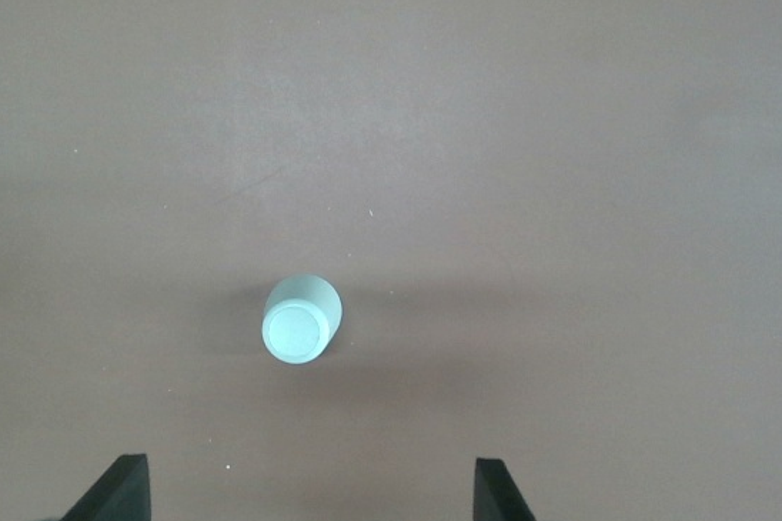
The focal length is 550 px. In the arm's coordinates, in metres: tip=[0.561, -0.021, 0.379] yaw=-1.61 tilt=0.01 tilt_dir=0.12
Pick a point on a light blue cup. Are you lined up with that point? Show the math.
Light blue cup: pixel (301, 319)
Spot straight below the gripper: (340, 290)
Error right in the image ≈ -0.031 m
Error up in the image ≈ -0.011 m
Image right, in the arm's axes = (cos(yaw), sin(yaw)) = (cos(-1.61), sin(-1.61)) = (-0.039, -0.999)
Image up, in the arm's axes = (-sin(yaw), cos(yaw)) = (0.999, -0.039)
Move = error right · image right + error up · image up = -0.031 · (-0.039, -0.999) + (-0.011) · (0.999, -0.039) = (-0.010, 0.031) m
Target = tip + move = (0.561, -0.021) + (-0.010, 0.031) = (0.551, 0.010) m
Length of the move = √((-0.010)² + 0.031²) = 0.033 m
Lined up (within 0.02 m)? 0.033 ≥ 0.02, so no
